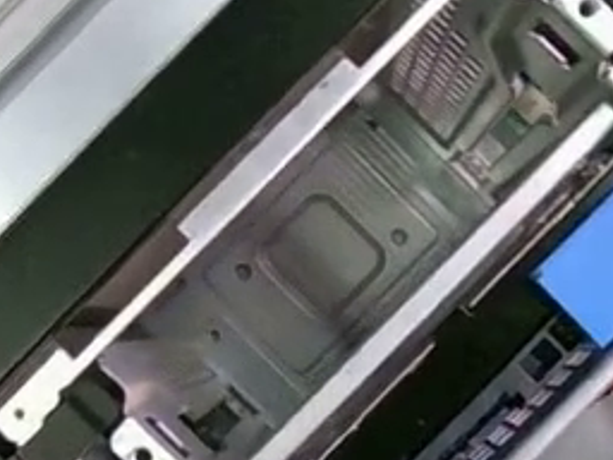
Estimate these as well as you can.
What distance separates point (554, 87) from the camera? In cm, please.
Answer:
21.9
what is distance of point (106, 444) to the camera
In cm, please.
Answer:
18.2
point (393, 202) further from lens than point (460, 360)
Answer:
yes
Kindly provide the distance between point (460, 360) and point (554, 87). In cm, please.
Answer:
7.0
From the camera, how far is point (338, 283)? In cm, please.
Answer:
34.2
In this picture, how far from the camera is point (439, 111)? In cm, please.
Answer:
30.9
